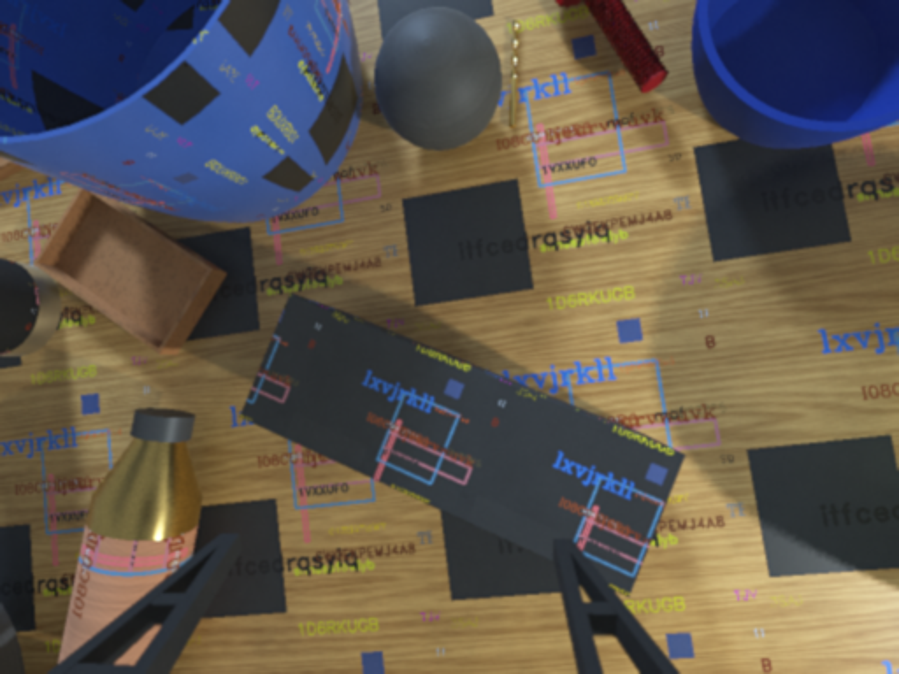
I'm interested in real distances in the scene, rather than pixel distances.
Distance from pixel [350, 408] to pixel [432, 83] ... 15.3 cm
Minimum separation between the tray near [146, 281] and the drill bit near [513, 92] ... 19.0 cm
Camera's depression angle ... 81 degrees
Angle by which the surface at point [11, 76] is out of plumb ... 4 degrees
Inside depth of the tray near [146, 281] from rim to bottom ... 1.3 cm
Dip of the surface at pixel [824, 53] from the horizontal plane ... 0 degrees
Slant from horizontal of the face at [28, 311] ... 90 degrees
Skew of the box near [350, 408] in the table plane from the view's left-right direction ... 22 degrees
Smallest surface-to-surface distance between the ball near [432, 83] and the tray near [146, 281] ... 13.1 cm
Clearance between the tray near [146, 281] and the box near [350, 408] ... 8.0 cm
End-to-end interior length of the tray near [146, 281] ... 10.0 cm
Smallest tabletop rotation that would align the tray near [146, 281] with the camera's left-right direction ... 33 degrees
